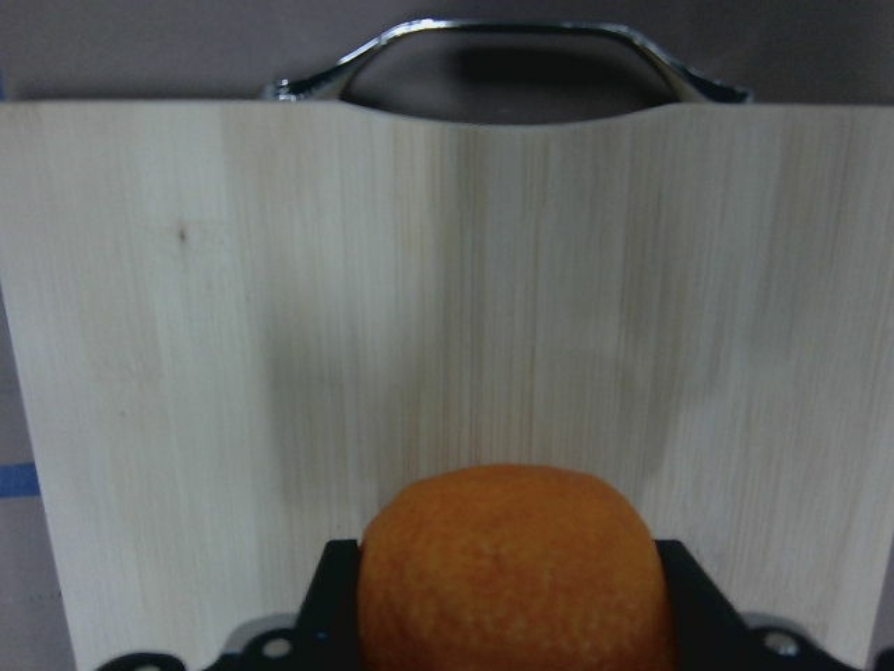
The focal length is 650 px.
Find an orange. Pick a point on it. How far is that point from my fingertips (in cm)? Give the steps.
Where the fingertips would meet: at (500, 570), depth ≈ 16.0 cm
Orange: at (497, 566), depth ≈ 12.3 cm
Forward = object depth − fingertip depth = 12.3 − 16.0 = -3.7 cm
Right of the fingertips ≈ -0.3 cm
Down from the fingertips ≈ -1.4 cm
Total distance = √(forward² + right² + down²) = √((-3.7)² + (-0.3)² + (-1.4)²) = 4.0 cm
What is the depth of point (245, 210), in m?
0.156
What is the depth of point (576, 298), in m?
0.169
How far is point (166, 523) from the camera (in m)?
0.176
